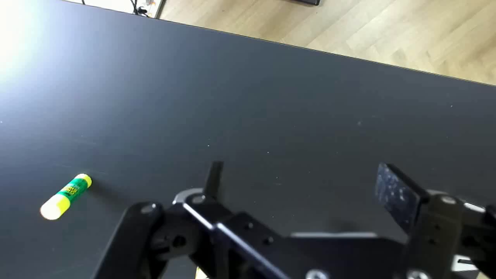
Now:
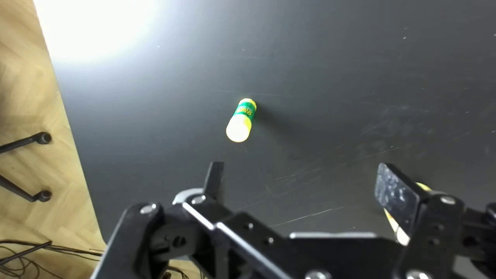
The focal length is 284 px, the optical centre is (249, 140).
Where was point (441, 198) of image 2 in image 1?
on the gripper
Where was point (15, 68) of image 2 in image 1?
out of view
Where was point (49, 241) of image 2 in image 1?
out of view
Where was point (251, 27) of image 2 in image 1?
[88, 120]
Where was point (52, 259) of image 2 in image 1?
out of view
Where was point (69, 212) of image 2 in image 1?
out of view
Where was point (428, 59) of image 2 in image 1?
[226, 162]
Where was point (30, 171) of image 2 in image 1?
out of view
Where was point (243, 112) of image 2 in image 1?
[65, 192]
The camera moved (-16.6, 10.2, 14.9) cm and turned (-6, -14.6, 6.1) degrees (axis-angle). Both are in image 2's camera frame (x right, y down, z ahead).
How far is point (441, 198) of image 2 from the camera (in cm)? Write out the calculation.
Same point in image 1: it moves with the camera, so can't triangulate
Depth ~ 11.6 cm
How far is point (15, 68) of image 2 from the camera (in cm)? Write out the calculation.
Same point in image 1: out of view, so can't triangulate
Depth ~ 140.3 cm
